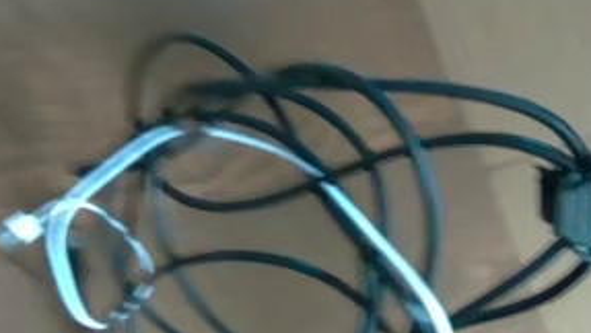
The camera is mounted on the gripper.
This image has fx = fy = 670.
1. From where the camera is, is the spot at pixel (159, 313) the more distant one compared to the spot at pixel (274, 48)?
A: No B: Yes
A: No
2. So how far away from us is the spot at pixel (561, 202) in this picture?
A: 20.8 centimetres B: 89.2 centimetres C: 43.0 centimetres D: 185.0 centimetres
A: 20.8 centimetres
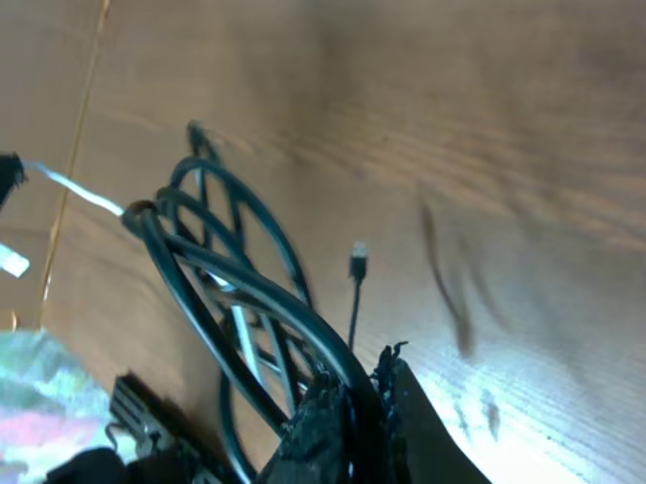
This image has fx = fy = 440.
3. From where the camera is, is the spot at pixel (140, 184) the more distant one compared to the spot at pixel (319, 200)?
A: No B: Yes
B: Yes
4. So how far away from us is the spot at pixel (514, 231) in this picture?
A: 22.2 centimetres B: 57.0 centimetres C: 91.2 centimetres D: 35.6 centimetres
D: 35.6 centimetres
